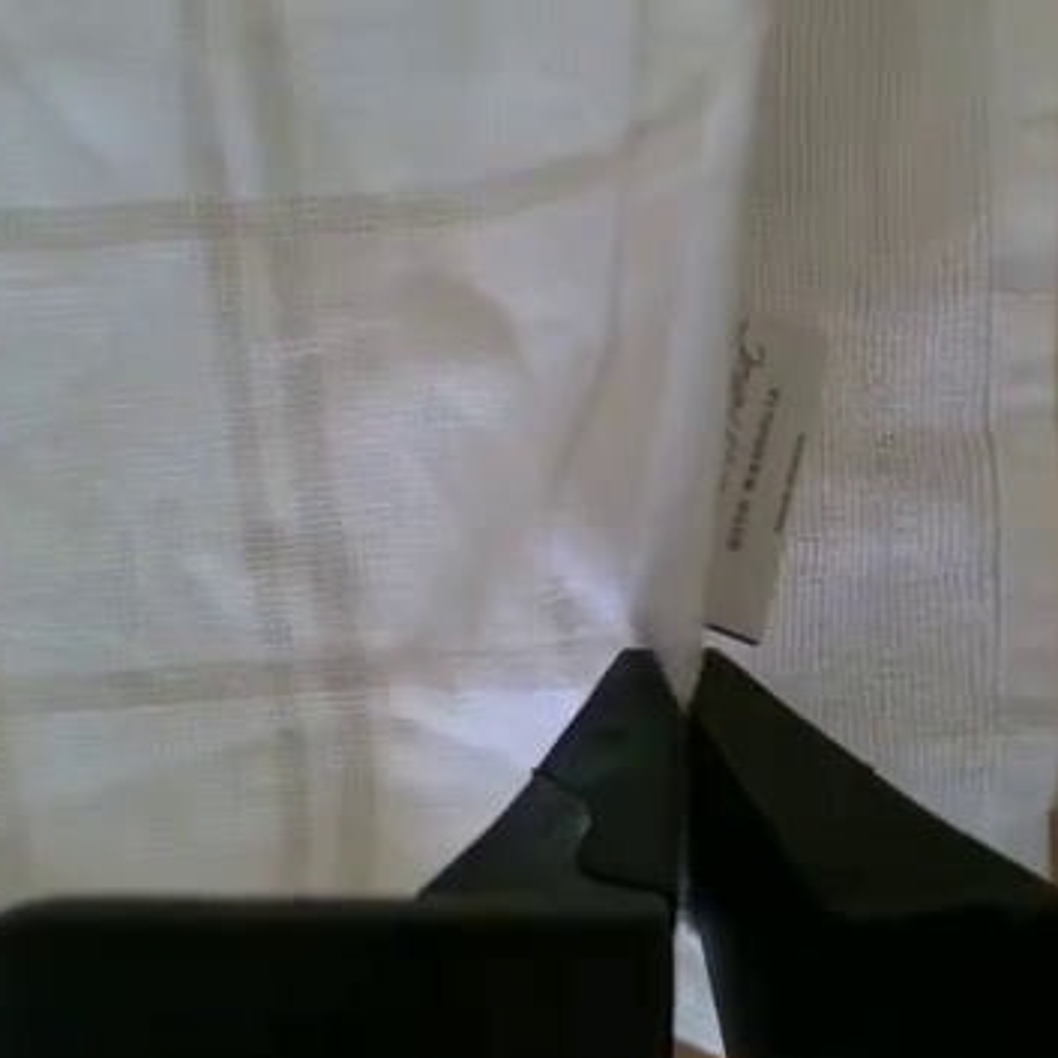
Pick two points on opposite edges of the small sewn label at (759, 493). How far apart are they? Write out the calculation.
True span ≈ 5.7 cm
Endpoints: (741, 639), (781, 321)
Span in pixels = √((781 − 741)² + (639 − 321)²) = 321 px
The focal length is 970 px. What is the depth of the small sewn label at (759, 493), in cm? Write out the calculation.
Distance from the camera = focal length × true span / span in pixels = 970 × 5.7 / 321 = 17.2 cm
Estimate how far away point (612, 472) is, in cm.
17.1
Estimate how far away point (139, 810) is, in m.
0.174
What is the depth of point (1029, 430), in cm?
17.4
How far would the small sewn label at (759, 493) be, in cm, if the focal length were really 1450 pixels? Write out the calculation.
Distance from the camera = focal length × true span / span in pixels = 1450 × 5.7 / 321 = 25.7 cm
